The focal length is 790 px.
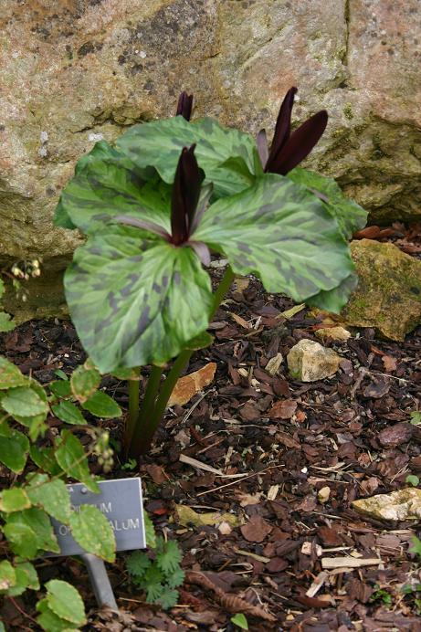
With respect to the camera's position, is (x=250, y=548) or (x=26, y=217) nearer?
(x=250, y=548)

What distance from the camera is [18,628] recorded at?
1911 millimetres

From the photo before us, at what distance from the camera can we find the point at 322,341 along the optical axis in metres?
2.97

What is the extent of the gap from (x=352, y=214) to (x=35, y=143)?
3.79 feet

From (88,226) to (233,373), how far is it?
39.9 inches

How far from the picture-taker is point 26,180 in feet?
8.81

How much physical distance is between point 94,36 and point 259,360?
1274mm

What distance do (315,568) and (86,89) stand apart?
1734 mm

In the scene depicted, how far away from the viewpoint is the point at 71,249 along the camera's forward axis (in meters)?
2.84

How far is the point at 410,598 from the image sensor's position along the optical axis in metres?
2.10

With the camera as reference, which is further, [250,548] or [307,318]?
[307,318]

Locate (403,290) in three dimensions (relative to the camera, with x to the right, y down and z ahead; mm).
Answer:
(746, -97, 3059)

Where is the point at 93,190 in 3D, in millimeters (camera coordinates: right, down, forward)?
(-297, -319, 2010)

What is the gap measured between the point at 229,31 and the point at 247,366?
1.25m

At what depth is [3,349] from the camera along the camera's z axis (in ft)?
9.29

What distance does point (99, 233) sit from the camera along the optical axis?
6.05 feet

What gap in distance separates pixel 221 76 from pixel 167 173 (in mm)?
1170

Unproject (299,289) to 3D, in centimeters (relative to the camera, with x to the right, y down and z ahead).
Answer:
(21, -6, 183)

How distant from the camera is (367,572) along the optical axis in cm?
219

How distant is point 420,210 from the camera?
3.50 metres

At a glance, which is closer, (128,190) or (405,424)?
(128,190)
